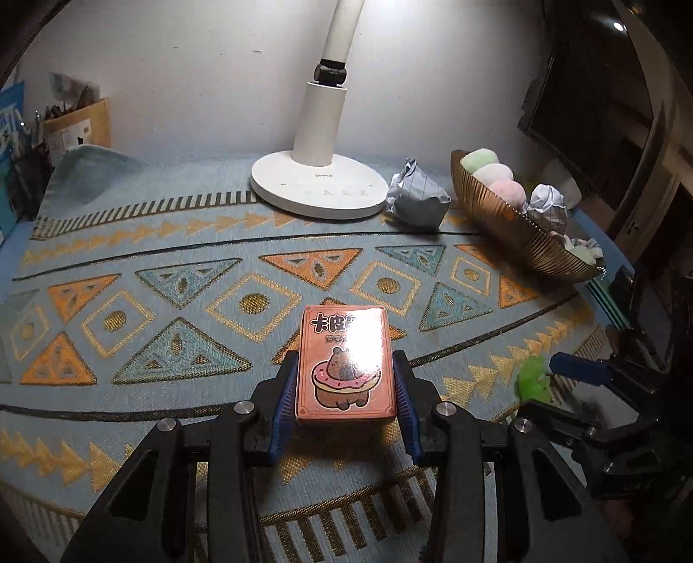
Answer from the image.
Q: Note to self: check how much farther the translucent green jelly-like toy @ (533,379) is from the camera than the pink card box @ (344,368).
A: approximately 4.1 centimeters
Q: What's the distance to the crumpled paper @ (418,197) from the camera position?
A: approximately 22.7 centimeters
Q: From this vantage point, how far off is the gold bowl @ (511,230)?
A: approximately 21.7 centimeters
Q: Tell me which of the spot at pixel (201,250) and the spot at pixel (192,113) is more distant from the lens.
A: the spot at pixel (192,113)
Q: Okay, how far behind the spot at pixel (271,505) does the patterned cloth @ (173,243) sit?
A: approximately 9.5 centimeters
Q: What depth would a depth sensor at the camera report for the spot at pixel (304,371)?
A: approximately 10.7 centimeters
